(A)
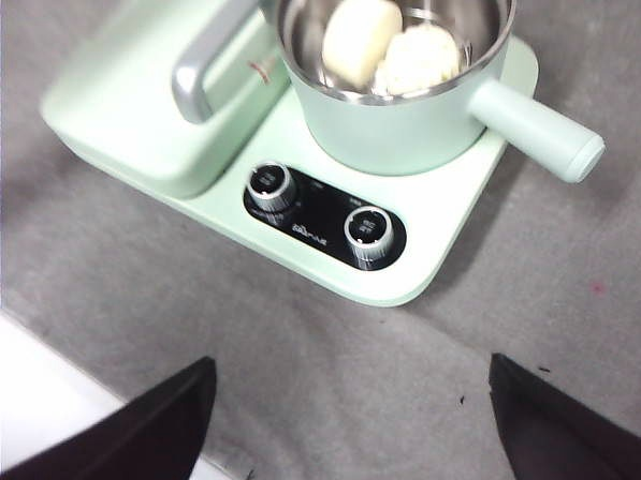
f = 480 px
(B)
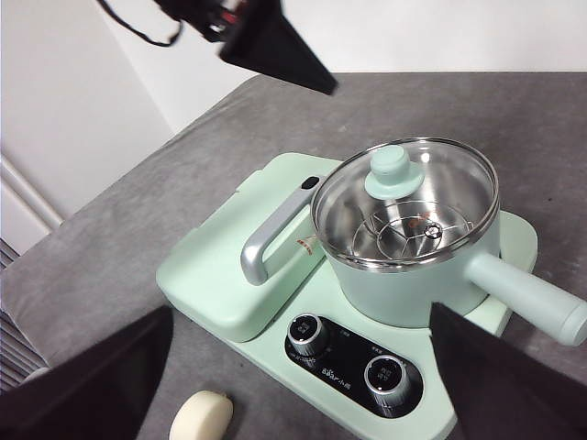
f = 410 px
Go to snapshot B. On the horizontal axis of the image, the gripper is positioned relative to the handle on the left.
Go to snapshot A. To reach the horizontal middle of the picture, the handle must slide left.
